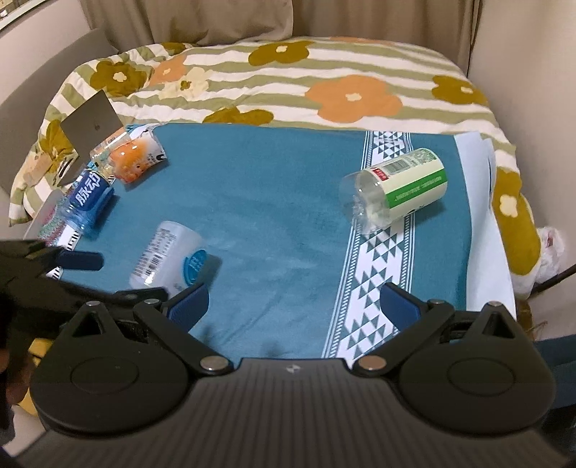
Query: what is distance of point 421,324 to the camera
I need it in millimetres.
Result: 71
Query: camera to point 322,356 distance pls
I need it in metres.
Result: 0.212
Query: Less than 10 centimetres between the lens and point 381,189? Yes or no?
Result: no
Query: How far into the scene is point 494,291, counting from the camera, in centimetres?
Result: 16.8
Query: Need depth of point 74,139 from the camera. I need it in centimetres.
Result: 58.6
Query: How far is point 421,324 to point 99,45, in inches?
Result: 76.9
